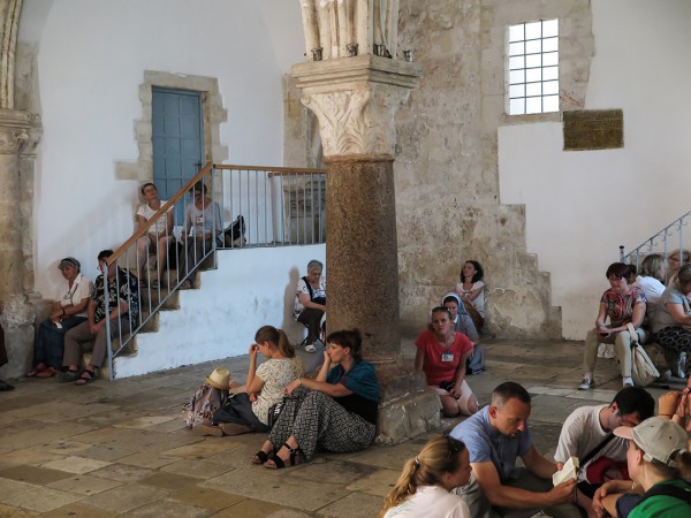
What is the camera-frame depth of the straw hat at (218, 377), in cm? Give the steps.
Opposite edges: (206, 379), (230, 379)
Physical size across the line of sight ~ 16.5 cm
Size in pixels = 230 - 206 = 24 px
Focal length ~ 930 px
Depth = focal length * physical size / size in pixels = 930 * 16.5 / 24 = 639.4 cm
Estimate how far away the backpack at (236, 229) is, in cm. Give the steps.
Opposite edges: (238, 215), (238, 247)
Physical size across the line of sight ~ 34.0 cm
Size in pixels = 247 - 215 = 32 px
Depth = focal length * physical size / size in pixels = 930 * 34.0 / 32 = 988.1 cm
